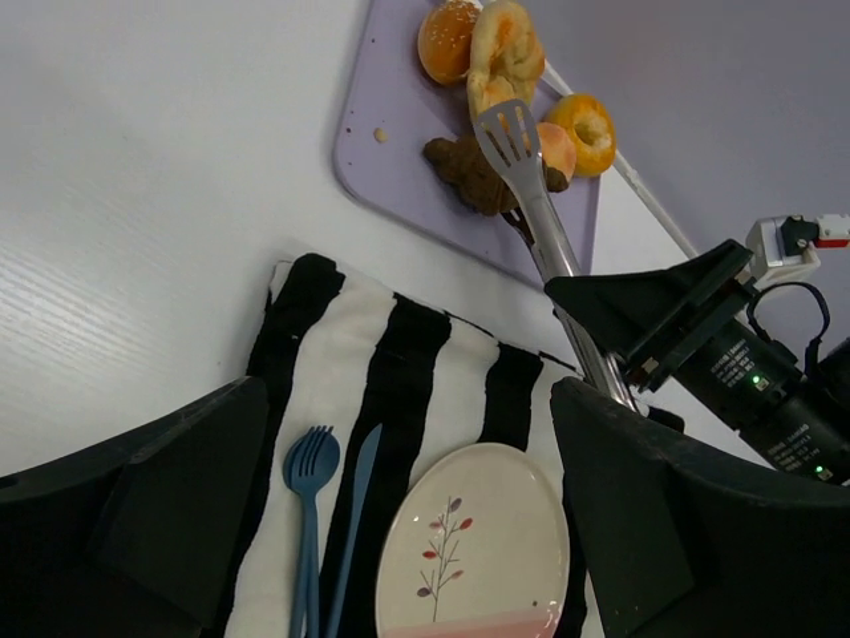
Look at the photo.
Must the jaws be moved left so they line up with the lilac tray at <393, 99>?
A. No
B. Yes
B. Yes
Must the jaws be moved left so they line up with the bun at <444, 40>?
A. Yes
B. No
B. No
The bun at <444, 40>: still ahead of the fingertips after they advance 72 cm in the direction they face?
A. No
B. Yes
A. No
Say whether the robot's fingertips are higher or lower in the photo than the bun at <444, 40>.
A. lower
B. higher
A. lower
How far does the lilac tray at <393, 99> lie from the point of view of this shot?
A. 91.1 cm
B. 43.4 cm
B. 43.4 cm
